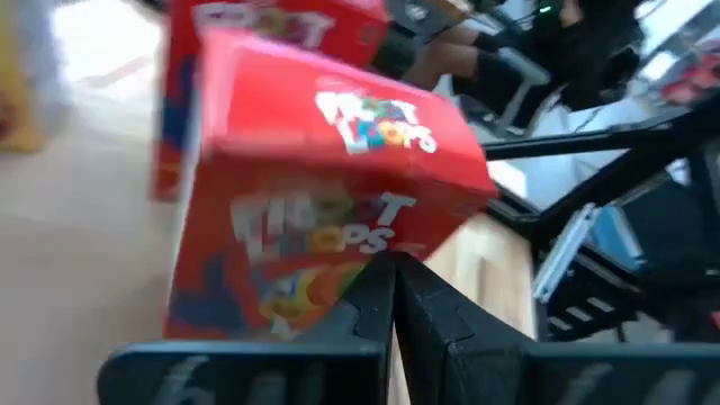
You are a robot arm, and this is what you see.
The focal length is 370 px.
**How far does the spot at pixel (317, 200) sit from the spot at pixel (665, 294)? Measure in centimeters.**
about 71.1 centimeters

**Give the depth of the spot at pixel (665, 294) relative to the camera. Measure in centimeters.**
about 57.5 centimeters

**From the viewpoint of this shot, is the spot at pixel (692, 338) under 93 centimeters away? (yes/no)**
yes

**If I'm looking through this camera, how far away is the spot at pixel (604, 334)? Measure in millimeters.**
about 642 millimeters

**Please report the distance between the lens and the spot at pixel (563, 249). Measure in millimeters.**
about 525 millimeters

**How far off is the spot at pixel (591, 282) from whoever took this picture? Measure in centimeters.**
about 59.0 centimeters

